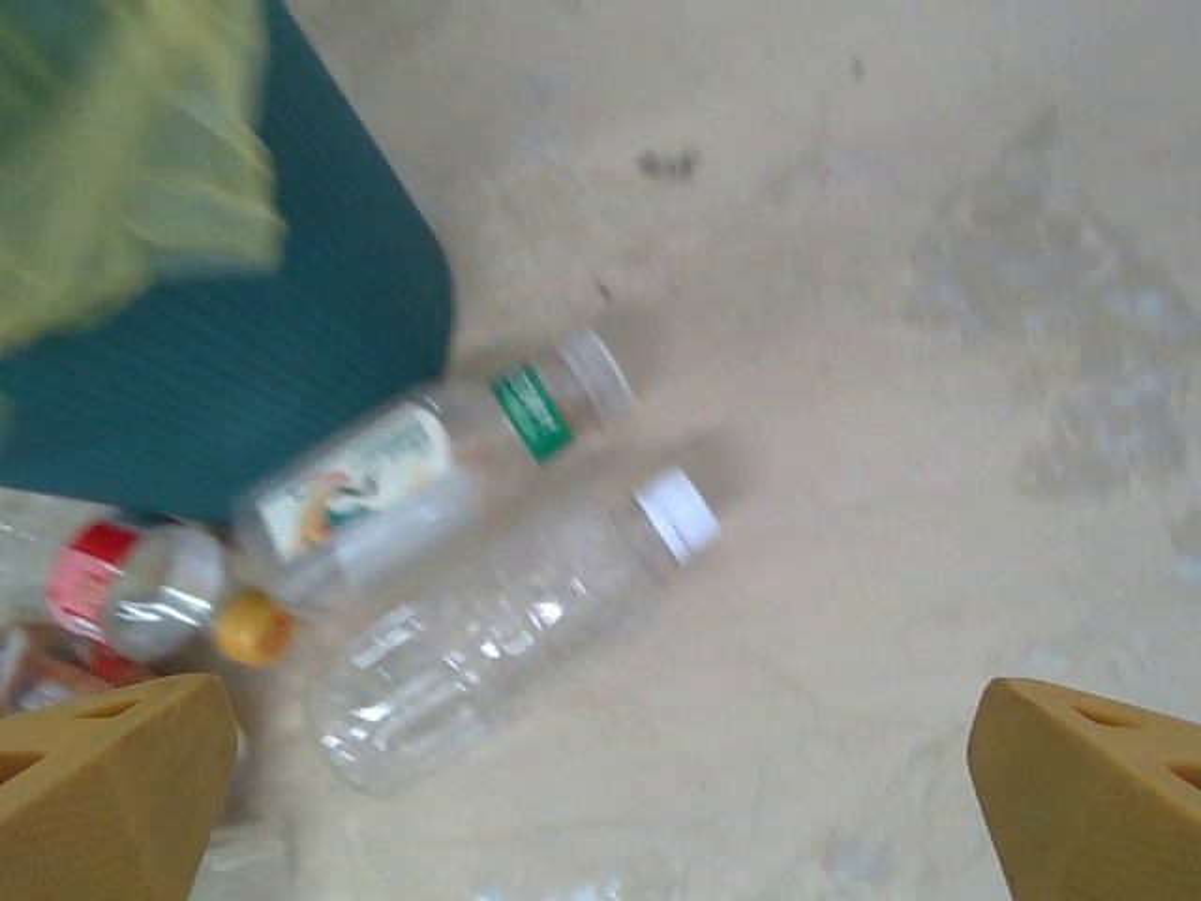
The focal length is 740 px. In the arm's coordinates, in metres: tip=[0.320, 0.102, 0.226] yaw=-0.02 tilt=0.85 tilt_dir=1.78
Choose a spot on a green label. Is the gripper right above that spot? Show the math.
Green label: at (522, 395)
Going straight down, the gripper lands at: (743, 719)
Error right in the picture ~ -0.076 m
Error up in the picture ~ 0.122 m
Picture right, in the arm's axes = (cos(yaw), sin(yaw)) = (cos(-0.02), sin(-0.02)) = (1.000, -0.020)
Picture up, in the arm's axes = (-sin(yaw), cos(yaw)) = (0.020, 1.000)
Move = error right * picture right + error up * picture up = -0.076 * (1.000, -0.020) + 0.122 * (0.020, 1.000) = (-0.074, 0.124) m
New position = tip + move = (0.320, 0.102) + (-0.074, 0.124) = (0.246, 0.226) m
Distance to move = sqrt((-0.074)**2 + 0.124**2) = 0.144 m
Lined up (within 0.02 m)? 0.144 >= 0.02, so no
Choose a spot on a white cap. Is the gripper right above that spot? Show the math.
White cap: at (668, 498)
Going straight down, the gripper lands at: (743, 719)
Error right in the picture ~ -0.019 m
Error up in the picture ~ 0.076 m
Picture right, in the arm's axes = (cos(yaw), sin(yaw)) = (cos(-0.02), sin(-0.02)) = (1.000, -0.020)
Picture up, in the arm's axes = (-sin(yaw), cos(yaw)) = (0.020, 1.000)
Move = error right * picture right + error up * picture up = -0.019 * (1.000, -0.020) + 0.076 * (0.020, 1.000) = (-0.017, 0.076) m
New position = tip + move = (0.320, 0.102) + (-0.017, 0.076) = (0.303, 0.178) m
Distance to move = sqrt((-0.017)**2 + 0.076**2) = 0.078 m
Lined up (within 0.02 m)? 0.078 >= 0.02, so no
